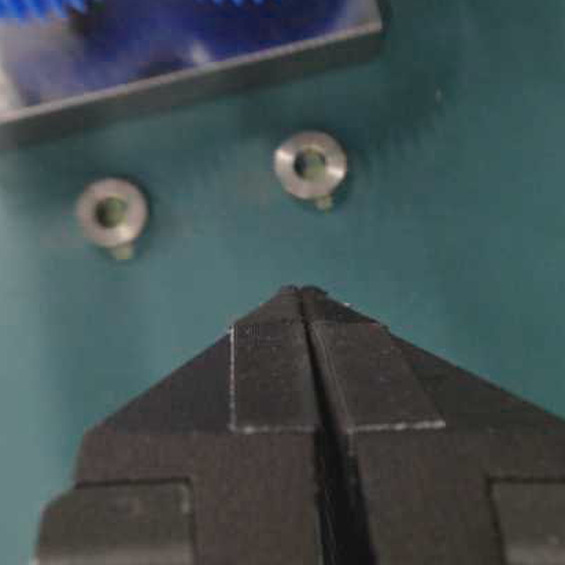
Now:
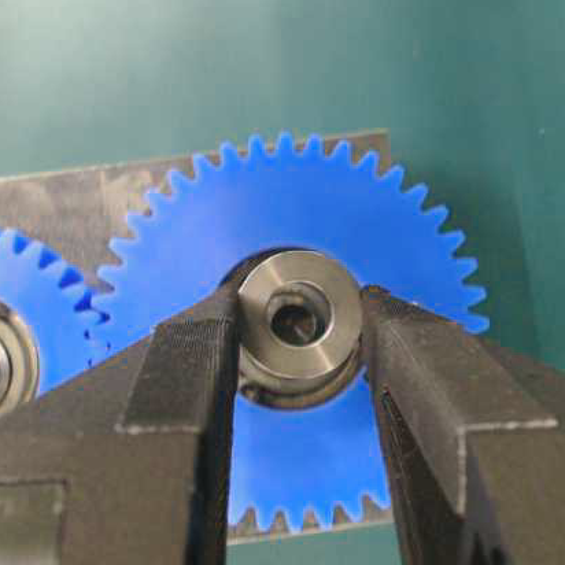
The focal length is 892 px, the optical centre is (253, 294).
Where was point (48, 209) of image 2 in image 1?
out of view
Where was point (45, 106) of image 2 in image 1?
out of view
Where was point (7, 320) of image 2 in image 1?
out of view
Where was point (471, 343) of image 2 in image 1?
on the gripper
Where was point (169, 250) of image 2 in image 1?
out of view
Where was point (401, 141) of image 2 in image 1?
out of view
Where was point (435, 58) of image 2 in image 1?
out of view
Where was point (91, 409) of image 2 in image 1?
on the gripper
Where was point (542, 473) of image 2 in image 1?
on the gripper
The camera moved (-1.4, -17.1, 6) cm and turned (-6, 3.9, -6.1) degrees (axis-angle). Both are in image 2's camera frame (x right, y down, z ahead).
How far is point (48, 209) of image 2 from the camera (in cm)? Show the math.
Match in image 1: out of view, so can't triangulate
Estimated depth: about 23.0 cm
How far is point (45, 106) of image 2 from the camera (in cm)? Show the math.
Match in image 1: out of view, so can't triangulate
Estimated depth: about 25.5 cm
